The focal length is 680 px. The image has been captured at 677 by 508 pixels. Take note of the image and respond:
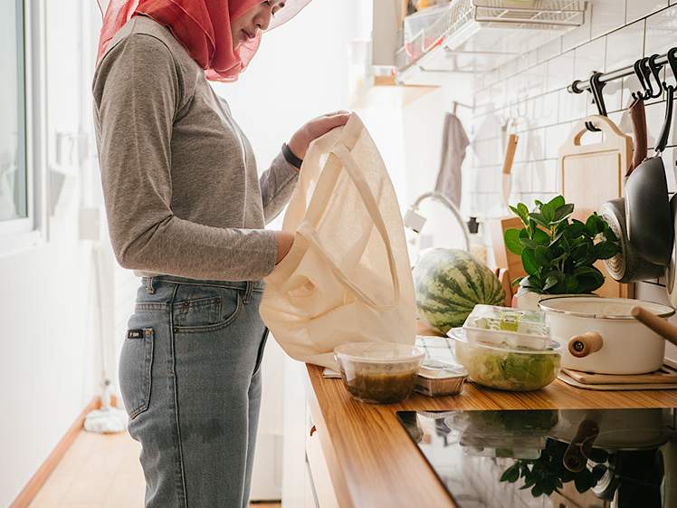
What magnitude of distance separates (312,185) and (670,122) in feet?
1.99

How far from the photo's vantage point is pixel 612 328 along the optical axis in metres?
1.04

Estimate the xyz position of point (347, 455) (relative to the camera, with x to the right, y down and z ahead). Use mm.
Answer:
(10, 226, 761)

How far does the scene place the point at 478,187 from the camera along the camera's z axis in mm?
2296

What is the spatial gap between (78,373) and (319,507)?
2924 mm

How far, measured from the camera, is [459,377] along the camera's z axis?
101cm

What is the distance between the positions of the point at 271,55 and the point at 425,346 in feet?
9.25

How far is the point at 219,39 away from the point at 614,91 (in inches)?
31.0

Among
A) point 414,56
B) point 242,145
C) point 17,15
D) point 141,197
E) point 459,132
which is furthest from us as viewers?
point 17,15

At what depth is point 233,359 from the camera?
3.70 feet

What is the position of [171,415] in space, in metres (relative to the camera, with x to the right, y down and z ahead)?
(-0.27, 0.26, 1.08)

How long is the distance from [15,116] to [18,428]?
1244 millimetres

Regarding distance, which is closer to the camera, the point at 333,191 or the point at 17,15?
the point at 333,191

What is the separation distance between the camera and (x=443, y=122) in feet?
8.22

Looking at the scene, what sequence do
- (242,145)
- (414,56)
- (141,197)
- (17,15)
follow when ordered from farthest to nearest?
(17,15), (414,56), (242,145), (141,197)

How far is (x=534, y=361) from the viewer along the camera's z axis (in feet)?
3.28

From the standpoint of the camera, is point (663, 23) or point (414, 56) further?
point (414, 56)

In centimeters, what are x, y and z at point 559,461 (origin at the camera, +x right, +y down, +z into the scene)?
(24, 23, 74)

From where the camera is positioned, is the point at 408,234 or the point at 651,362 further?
the point at 408,234

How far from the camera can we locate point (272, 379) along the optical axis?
2570 millimetres

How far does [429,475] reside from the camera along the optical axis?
0.70 m

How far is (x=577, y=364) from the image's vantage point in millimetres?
1074

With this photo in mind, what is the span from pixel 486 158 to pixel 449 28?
2.20 ft
